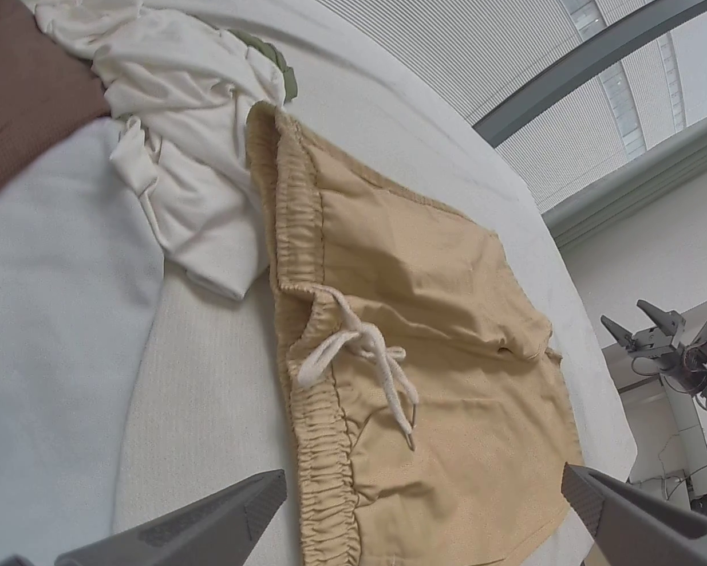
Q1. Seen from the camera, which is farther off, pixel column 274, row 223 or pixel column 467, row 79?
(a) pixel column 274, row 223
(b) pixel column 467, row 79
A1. b

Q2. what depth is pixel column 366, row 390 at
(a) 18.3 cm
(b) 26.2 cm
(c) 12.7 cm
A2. a

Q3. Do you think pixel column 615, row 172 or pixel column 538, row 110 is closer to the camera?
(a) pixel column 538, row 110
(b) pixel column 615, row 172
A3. a

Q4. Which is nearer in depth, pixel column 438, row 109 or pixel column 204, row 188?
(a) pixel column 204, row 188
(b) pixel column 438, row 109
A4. a

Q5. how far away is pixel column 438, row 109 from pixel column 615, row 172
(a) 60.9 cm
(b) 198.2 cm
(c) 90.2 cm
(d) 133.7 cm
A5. d

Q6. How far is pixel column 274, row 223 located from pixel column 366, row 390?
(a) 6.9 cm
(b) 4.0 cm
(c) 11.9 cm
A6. c

